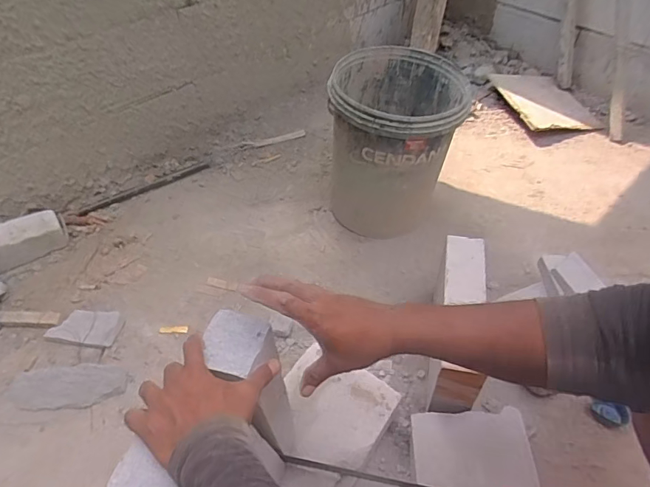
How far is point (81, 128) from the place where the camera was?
1148 millimetres

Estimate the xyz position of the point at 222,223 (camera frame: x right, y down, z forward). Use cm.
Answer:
(-27.4, -5.2, 121.7)

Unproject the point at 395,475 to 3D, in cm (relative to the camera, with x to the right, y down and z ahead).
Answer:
(12.5, 41.0, 80.2)

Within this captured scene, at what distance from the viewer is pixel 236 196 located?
128.7 centimetres

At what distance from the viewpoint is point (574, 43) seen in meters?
1.755

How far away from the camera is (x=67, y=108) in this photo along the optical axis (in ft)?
3.629

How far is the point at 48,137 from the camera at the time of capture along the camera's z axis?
110.0cm

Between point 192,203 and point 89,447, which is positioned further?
point 192,203

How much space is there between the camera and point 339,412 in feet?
2.636

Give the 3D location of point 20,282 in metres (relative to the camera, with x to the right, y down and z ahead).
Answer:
(-0.710, 0.092, 1.058)

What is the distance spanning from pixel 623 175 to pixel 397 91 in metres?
0.806

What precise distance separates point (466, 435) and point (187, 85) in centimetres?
115.8

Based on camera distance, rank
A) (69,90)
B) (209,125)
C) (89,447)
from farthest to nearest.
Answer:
1. (209,125)
2. (69,90)
3. (89,447)

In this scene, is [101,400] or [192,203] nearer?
[101,400]

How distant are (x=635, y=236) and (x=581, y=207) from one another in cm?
15.5

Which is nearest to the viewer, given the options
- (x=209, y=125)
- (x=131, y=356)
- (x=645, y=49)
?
(x=131, y=356)

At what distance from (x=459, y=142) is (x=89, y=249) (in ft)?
3.810

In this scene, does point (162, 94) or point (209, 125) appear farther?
point (209, 125)

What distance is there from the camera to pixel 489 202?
4.331ft

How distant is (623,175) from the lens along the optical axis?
4.711ft

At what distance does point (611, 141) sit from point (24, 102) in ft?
5.743

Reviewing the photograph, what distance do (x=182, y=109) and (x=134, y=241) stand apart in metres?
0.434

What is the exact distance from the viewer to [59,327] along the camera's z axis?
0.969 metres
